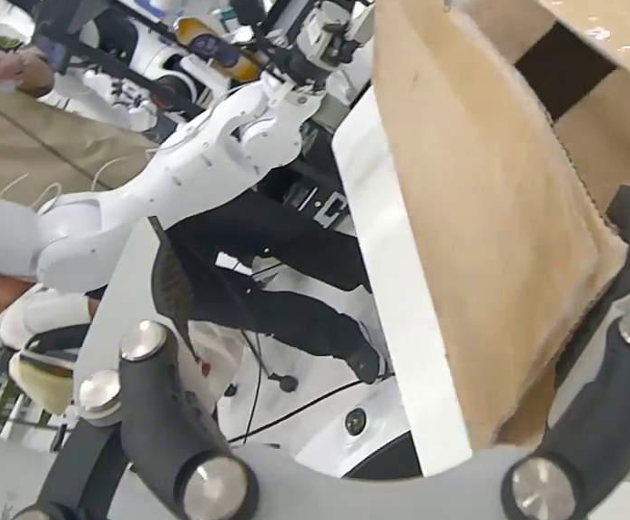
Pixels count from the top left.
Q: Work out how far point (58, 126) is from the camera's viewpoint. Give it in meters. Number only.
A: 0.923
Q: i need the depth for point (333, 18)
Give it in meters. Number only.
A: 0.449
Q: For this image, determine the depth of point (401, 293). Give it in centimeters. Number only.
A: 49.3
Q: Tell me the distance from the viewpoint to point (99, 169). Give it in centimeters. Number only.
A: 94.4
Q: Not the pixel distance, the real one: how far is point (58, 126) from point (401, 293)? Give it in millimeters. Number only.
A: 793
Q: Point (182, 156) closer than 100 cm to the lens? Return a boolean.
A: true
